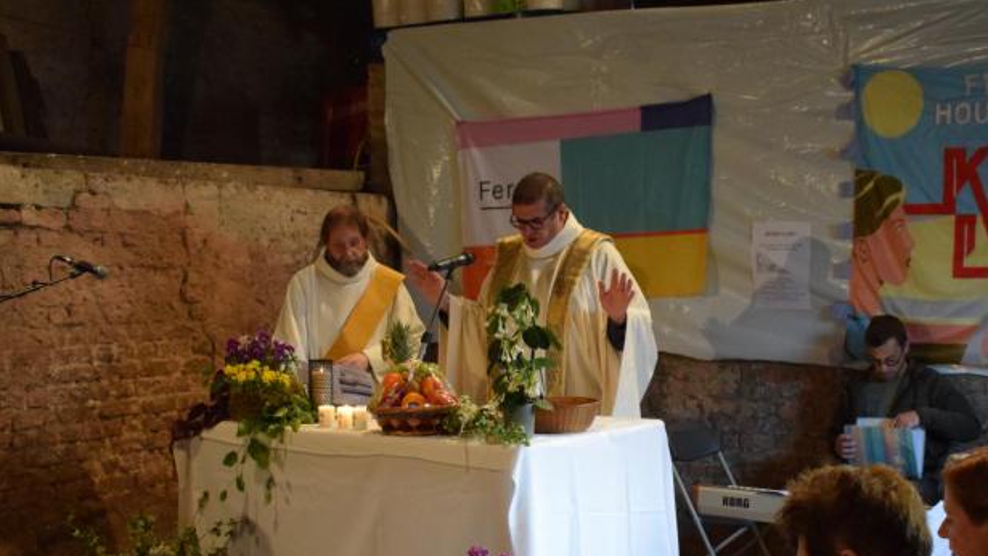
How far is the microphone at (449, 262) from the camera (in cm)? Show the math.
Opposite edges: (430, 270), (474, 254)
Physical size parallel to the image plane ≈ 16.0 cm
Size in the image = √((474 - 430)² + (270 - 254)²) = 47 px
Focal length ≈ 1340 px
Depth = focal length · physical size / size in the image = 1340 · 16.0 / 47 = 456.2 cm
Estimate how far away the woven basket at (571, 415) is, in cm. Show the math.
Opposite edges: (534, 415), (597, 415)
Physical size parallel to the image plane ≈ 19.1 cm
Size in the image = 597 - 534 = 63 px
Depth = focal length · physical size / size in the image = 1340 · 19.1 / 63 = 406.3 cm
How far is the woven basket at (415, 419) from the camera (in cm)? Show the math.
Opposite edges: (377, 423), (457, 420)
Physical size parallel to the image plane ≈ 24.6 cm
Size in the image = √((457 - 377)² + (423 - 420)²) = 80 px
Depth = focal length · physical size / size in the image = 1340 · 24.6 / 80 = 412.1 cm
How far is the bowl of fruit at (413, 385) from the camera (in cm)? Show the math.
Opposite edges: (400, 322), (401, 435)
Physical size parallel to the image plane ≈ 35.0 cm
Size in the image = √((401 - 400)² + (435 - 322)²) = 113 px
Depth = focal length · physical size / size in the image = 1340 · 35.0 / 113 = 415.0 cm
